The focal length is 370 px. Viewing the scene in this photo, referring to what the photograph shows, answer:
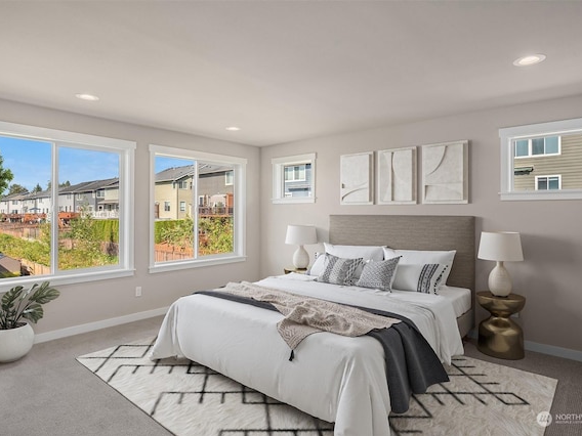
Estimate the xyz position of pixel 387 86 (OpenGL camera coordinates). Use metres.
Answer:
(0.84, 1.14, -3.22)

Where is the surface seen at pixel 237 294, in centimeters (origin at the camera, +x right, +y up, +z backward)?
(-49, -69, -334)

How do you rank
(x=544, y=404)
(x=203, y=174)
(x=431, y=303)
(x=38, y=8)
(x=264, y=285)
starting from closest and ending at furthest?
1. (x=38, y=8)
2. (x=544, y=404)
3. (x=431, y=303)
4. (x=264, y=285)
5. (x=203, y=174)

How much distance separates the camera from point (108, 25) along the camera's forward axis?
2.16 meters

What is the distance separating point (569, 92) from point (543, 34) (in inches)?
57.0

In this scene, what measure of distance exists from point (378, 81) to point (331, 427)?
2.62 m

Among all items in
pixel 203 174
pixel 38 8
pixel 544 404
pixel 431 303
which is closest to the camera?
pixel 38 8

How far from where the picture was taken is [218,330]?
2.93 m

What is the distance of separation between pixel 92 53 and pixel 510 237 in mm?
3728

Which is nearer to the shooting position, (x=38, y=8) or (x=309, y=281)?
(x=38, y=8)

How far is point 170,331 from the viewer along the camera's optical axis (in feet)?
10.9

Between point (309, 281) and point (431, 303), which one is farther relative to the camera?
point (309, 281)

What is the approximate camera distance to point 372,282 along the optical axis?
3732 mm

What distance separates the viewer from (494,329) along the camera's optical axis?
3.51 metres

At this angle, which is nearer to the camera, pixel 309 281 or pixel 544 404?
pixel 544 404

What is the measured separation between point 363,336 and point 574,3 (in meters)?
2.19

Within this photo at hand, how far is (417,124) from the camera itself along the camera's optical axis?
14.5ft

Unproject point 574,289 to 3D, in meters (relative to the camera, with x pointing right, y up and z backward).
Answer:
(2.62, -0.66, -3.48)

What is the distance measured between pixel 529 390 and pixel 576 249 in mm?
1461

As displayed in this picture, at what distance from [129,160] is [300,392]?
11.4ft

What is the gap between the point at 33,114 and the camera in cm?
372

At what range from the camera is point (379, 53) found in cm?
257

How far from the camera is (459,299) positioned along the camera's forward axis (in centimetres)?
359
